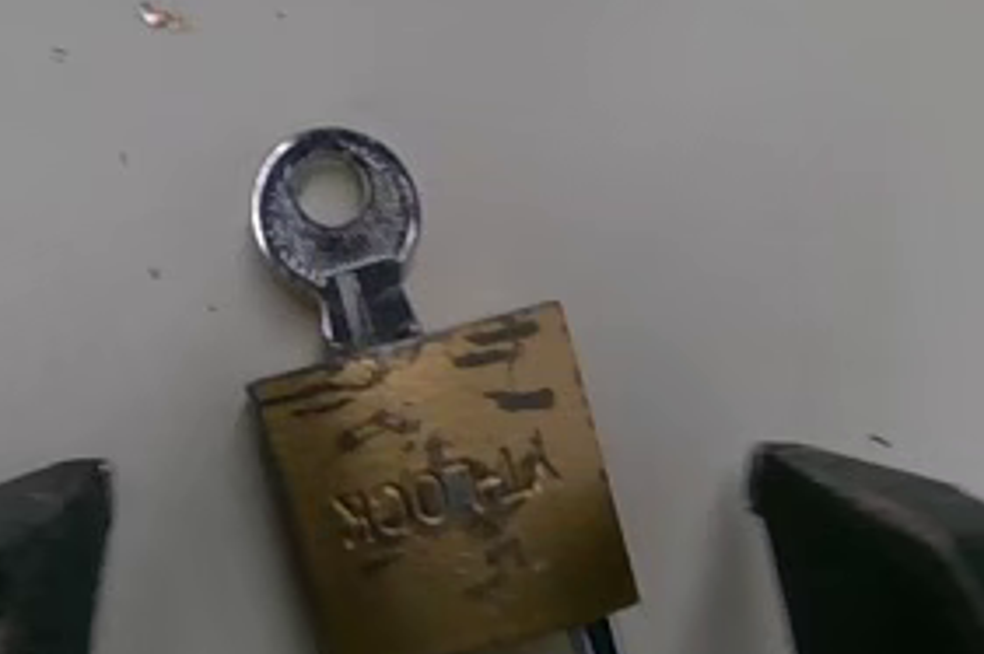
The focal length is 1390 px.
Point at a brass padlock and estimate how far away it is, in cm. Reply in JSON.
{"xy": [435, 459], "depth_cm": 10.2}
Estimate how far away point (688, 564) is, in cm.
11.1
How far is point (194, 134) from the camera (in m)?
0.111
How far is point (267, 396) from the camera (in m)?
0.103
